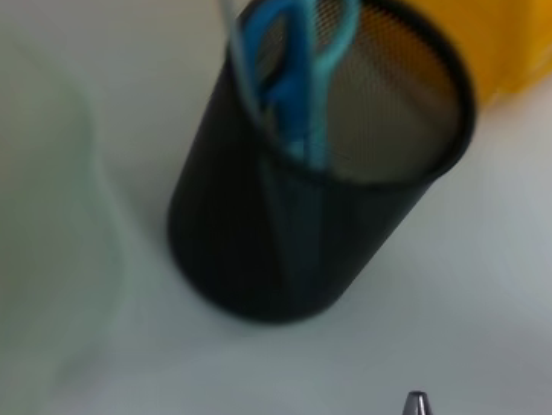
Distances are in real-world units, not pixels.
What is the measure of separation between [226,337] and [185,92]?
0.114m

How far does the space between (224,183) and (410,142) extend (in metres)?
0.068

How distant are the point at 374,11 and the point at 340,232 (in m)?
0.079

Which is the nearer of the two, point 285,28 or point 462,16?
point 285,28

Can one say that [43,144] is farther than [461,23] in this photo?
No

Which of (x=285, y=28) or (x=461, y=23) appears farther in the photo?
(x=461, y=23)

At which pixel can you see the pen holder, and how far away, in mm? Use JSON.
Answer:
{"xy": [313, 199], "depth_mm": 286}

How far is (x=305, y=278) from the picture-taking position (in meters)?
0.330

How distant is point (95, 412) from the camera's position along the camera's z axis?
0.322 m

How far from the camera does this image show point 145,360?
336 mm

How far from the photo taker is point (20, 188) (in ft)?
1.059

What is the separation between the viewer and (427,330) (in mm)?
377

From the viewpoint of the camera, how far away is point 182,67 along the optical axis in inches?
16.05

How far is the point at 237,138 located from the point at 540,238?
0.180m

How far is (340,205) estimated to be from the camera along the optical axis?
28.7 centimetres

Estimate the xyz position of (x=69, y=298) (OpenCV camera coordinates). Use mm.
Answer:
(-67, 30, 299)

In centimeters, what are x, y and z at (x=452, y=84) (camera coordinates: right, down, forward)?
(5.8, -4.1, 31.2)

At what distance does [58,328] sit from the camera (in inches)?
11.34
